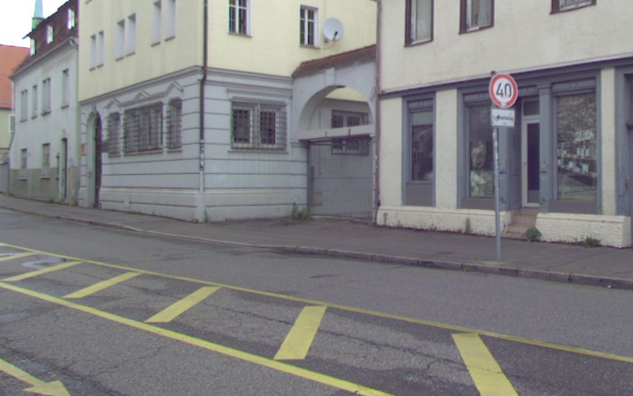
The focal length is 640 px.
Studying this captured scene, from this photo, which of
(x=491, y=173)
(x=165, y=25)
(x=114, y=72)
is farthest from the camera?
(x=114, y=72)

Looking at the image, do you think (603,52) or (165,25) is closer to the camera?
(603,52)

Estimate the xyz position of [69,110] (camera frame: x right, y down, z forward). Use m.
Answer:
(-11.00, -3.86, 30.61)

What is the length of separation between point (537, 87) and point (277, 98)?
9888mm

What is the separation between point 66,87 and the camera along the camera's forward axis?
1251 inches

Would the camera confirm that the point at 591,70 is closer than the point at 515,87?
No

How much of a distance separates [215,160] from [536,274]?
40.7 feet

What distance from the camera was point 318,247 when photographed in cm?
1347

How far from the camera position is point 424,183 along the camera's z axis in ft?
53.4

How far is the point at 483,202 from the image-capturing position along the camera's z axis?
14.5 metres

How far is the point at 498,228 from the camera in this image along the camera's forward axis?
14.0 m

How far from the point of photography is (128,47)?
24.2 metres

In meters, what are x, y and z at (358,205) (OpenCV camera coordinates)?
(1.54, 0.24, 22.94)

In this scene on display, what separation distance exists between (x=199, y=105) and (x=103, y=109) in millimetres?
8522

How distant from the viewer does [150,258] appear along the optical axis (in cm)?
1270

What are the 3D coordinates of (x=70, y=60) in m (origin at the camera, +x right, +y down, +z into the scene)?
(-10.92, -6.06, 30.38)

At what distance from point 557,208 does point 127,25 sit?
57.5 feet

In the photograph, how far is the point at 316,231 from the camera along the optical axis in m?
17.0

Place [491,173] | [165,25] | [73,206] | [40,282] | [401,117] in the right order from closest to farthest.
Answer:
[40,282] < [491,173] < [401,117] < [165,25] < [73,206]

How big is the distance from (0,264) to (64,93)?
21784mm

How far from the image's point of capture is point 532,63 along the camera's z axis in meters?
13.2

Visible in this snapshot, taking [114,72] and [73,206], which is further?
[73,206]

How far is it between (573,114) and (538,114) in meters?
1.22
